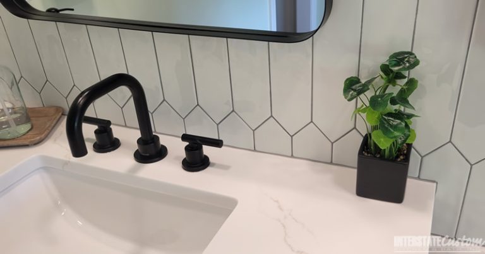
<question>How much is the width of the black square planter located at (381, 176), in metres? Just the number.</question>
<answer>0.101</answer>
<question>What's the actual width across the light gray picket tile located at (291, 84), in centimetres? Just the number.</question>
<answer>7.7</answer>
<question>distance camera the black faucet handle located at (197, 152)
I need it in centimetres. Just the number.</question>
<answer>140.0</answer>
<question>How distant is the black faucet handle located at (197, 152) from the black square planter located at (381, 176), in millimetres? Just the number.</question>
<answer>383</answer>
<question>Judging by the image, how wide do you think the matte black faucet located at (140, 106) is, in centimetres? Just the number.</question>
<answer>18.3</answer>
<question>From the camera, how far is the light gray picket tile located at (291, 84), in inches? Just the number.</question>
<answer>52.2</answer>
